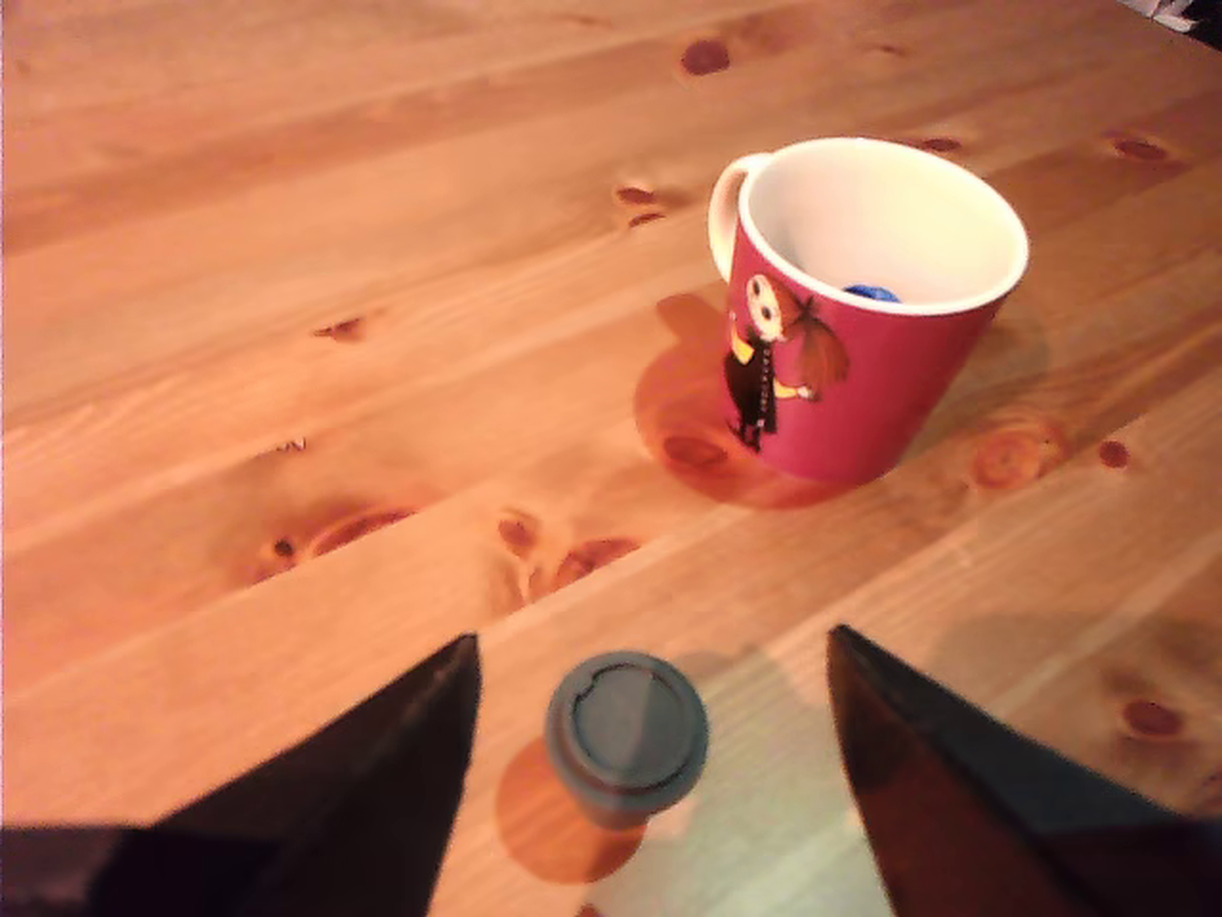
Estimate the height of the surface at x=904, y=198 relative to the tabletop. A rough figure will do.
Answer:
Its height is 3 in.
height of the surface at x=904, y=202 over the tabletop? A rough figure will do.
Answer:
Its height is 3 in.
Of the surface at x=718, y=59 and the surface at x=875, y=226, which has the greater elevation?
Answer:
The surface at x=875, y=226 is higher.
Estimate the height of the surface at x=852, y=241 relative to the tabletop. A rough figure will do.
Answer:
Its height is 2 in.
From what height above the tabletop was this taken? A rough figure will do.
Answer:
It's 9 in up.
